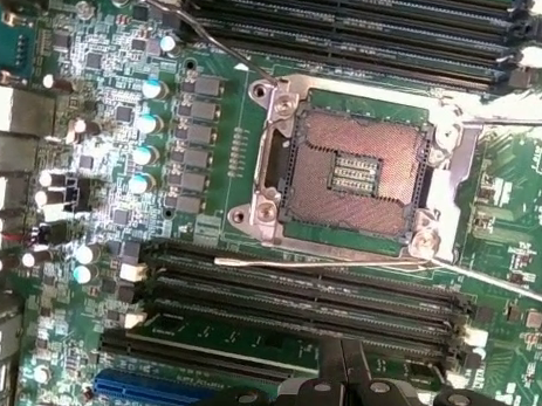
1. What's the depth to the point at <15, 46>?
~211 millimeters.
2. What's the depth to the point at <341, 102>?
~200 millimeters.
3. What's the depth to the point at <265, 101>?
~203 millimeters.
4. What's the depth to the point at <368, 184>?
~200 millimeters.
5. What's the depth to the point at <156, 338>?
~185 millimeters.
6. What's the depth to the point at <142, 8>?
~208 millimeters.
